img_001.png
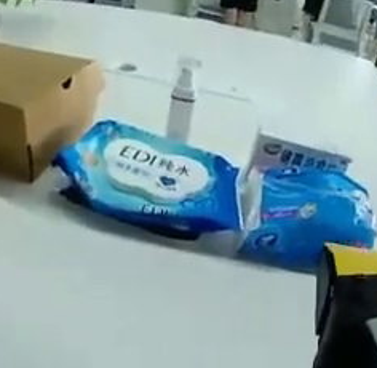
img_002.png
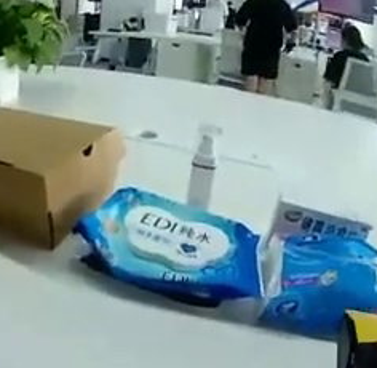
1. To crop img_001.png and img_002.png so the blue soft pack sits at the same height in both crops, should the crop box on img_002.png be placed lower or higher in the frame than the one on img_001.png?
lower
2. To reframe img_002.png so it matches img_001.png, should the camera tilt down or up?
down
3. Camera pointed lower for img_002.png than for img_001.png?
no
